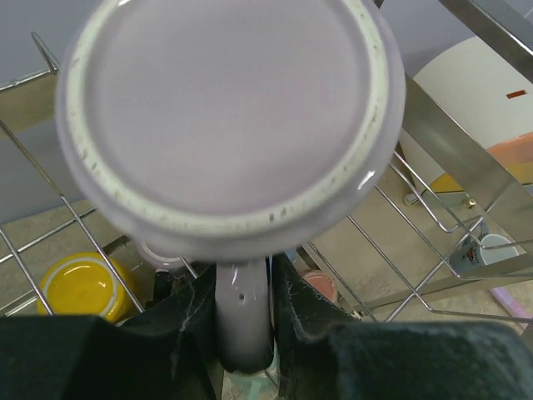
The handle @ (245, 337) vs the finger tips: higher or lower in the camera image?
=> lower
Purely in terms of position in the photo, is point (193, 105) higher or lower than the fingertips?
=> higher
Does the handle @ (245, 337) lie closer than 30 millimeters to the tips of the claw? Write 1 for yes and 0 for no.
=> 0
